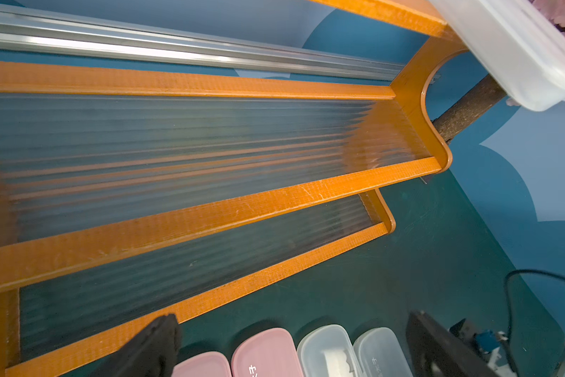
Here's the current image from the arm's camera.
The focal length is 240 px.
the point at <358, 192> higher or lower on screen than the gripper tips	Higher.
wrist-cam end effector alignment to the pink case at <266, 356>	Left: 3.1cm, then down: 19.8cm.
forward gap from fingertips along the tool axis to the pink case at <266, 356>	9.3cm.
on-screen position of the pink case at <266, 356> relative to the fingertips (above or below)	Below.
